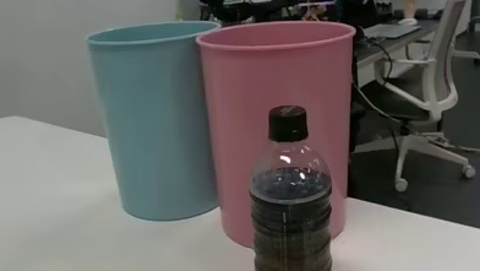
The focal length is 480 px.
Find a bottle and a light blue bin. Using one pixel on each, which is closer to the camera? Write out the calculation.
Bottle: at (290, 195), depth ≈ 37.5 cm
Light blue bin: at (152, 93), depth ≈ 53.3 cm
Comparison: 37.5 < 53.3
Answer: bottle
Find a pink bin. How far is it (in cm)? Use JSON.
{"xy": [241, 75], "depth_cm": 44.8}
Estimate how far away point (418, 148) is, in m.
2.582
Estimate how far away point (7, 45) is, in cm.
159.7
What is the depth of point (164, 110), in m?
0.543
